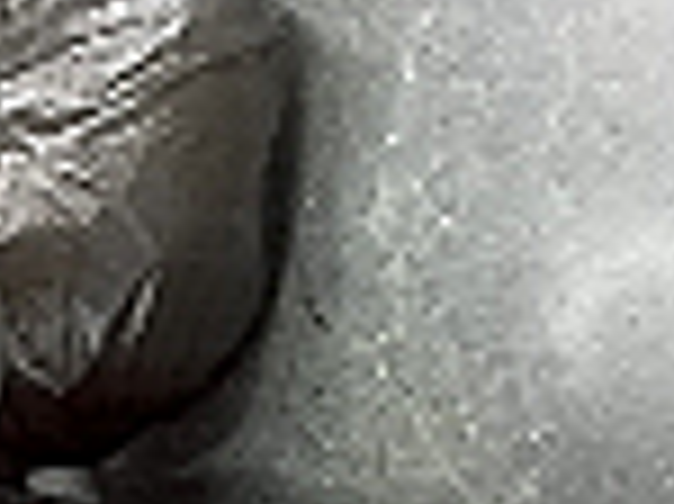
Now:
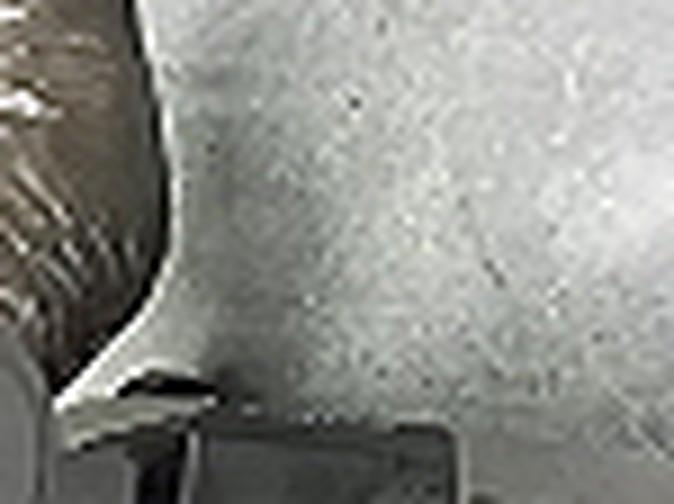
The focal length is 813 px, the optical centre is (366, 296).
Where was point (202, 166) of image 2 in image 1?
hidden
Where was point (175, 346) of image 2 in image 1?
out of view
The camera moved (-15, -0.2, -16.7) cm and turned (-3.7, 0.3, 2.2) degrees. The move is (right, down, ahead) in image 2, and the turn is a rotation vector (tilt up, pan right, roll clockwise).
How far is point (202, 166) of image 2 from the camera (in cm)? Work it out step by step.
Match in image 1: hidden, so can't triangulate
Depth: about 90.4 cm
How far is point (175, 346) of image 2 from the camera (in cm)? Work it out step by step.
Match in image 1: out of view, so can't triangulate
Depth: about 94.7 cm
